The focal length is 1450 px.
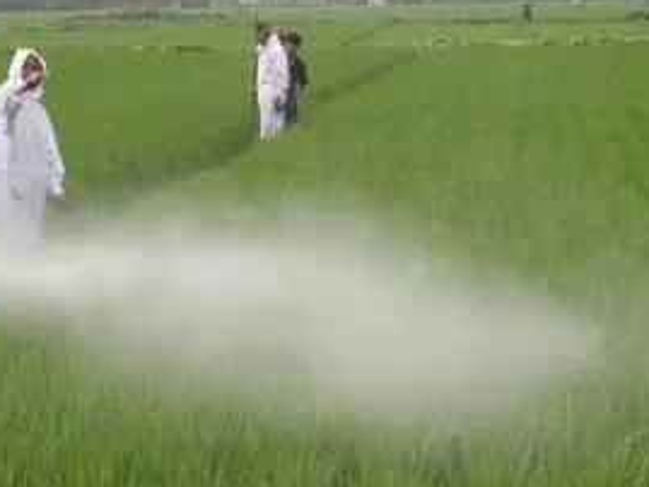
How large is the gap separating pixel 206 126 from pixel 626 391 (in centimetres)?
1390

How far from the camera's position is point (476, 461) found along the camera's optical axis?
396cm

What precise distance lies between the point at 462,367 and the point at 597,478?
70.1 inches

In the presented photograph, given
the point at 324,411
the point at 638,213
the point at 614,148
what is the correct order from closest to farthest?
1. the point at 324,411
2. the point at 638,213
3. the point at 614,148

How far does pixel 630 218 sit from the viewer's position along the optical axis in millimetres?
9415

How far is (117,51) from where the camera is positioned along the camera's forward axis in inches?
1620

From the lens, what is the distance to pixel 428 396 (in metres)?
4.89

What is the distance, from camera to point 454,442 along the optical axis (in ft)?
13.7

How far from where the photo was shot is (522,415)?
445 centimetres

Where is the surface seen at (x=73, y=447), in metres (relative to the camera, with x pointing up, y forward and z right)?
(-0.57, 4.18, -0.70)

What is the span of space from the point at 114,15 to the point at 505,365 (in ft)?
241

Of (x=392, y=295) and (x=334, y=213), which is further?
(x=334, y=213)

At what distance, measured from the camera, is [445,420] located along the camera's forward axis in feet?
14.6

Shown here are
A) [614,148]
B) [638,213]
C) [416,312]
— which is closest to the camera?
[416,312]

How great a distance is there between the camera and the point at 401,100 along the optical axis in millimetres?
22945

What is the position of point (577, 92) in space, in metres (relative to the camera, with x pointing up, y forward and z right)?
(2.55, 24.27, 4.27)

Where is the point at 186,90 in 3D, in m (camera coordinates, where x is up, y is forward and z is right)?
(2.56, 24.57, -2.29)

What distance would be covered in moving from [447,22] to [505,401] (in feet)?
206

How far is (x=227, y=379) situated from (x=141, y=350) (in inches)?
28.9

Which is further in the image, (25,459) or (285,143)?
(285,143)

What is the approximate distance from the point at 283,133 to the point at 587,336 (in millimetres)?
12019

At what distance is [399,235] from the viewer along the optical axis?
8.87 meters

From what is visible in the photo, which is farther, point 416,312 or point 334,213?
point 334,213
